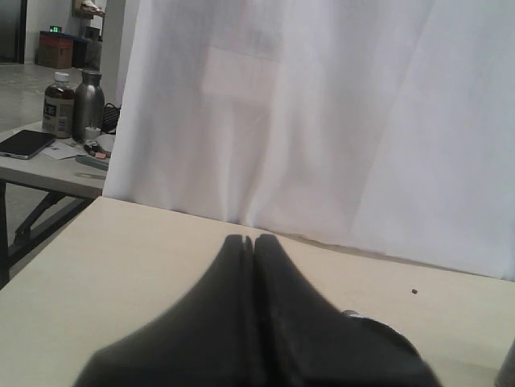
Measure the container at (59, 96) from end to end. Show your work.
Actual span ≈ 16.5 cm
Edge pixels: (56, 136), (61, 72)
Span in the image = sqrt((61 - 56)^2 + (136 - 72)^2) = 64 px
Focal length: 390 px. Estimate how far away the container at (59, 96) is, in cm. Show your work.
Depth = focal length * actual span / span in the image = 390 * 16.5 / 64 = 100.5 cm
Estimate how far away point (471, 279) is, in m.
0.722
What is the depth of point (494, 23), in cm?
63.0
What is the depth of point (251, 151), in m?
0.688
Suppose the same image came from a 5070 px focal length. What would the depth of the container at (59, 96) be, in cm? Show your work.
Depth = focal length * actual span / span in the image = 5070 * 16.5 / 64 = 1307.1 cm
